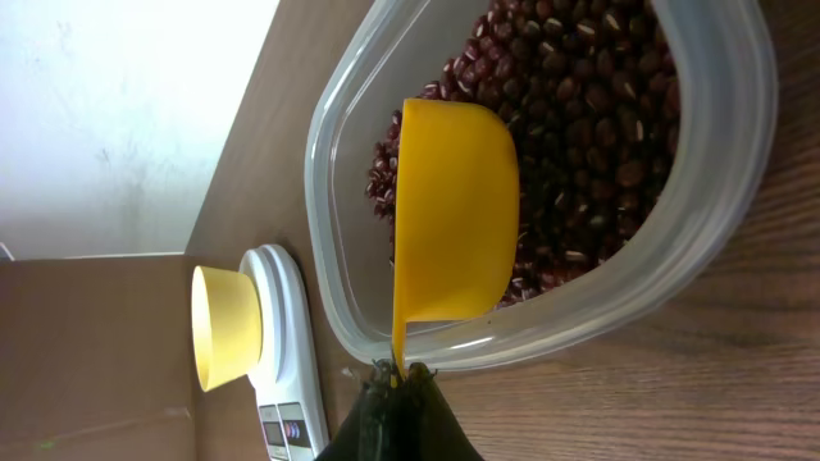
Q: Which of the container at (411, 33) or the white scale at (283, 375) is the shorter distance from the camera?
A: The container, by the look of it.
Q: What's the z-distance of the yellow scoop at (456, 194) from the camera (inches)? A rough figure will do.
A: 4 inches from the camera.
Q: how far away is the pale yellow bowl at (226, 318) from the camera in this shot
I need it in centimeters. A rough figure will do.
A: Around 36 centimeters.
